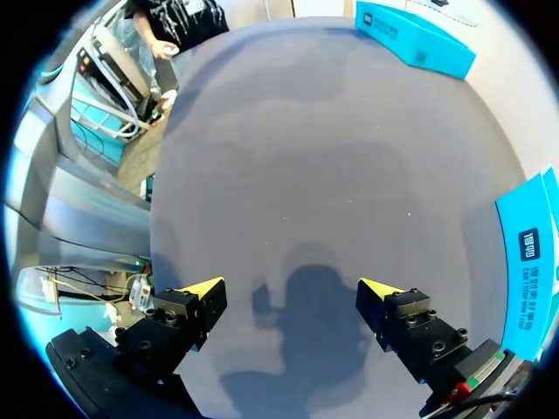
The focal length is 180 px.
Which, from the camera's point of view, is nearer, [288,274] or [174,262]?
[288,274]

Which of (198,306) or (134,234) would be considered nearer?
(198,306)

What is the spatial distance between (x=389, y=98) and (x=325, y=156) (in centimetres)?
20.6

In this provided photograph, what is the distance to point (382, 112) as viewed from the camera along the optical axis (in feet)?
0.85

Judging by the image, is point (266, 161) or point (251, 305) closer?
point (251, 305)

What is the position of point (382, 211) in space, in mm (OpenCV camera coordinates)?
(116, -4, 218)

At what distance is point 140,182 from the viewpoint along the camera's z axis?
1.27 metres

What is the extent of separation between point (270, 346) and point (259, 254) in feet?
0.40

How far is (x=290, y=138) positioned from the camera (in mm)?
261

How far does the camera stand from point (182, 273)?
0.23 meters

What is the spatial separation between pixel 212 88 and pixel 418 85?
0.49 meters

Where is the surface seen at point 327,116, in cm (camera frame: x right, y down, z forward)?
(5.9, -16.0, 26.5)

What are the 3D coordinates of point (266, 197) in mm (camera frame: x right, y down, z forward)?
(-33, -23, 241)

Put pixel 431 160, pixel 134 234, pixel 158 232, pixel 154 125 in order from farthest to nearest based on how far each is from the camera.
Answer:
pixel 154 125, pixel 134 234, pixel 158 232, pixel 431 160

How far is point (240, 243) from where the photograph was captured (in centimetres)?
22.8

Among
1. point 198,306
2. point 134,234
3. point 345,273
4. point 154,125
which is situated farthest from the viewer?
point 154,125

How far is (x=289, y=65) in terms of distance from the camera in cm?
32.1

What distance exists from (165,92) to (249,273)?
2533 millimetres

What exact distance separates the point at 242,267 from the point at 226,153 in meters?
0.18

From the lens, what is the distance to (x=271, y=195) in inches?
9.46

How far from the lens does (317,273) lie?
20.8 cm

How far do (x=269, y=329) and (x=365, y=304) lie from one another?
15.3 centimetres

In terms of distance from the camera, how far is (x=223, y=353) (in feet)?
0.62
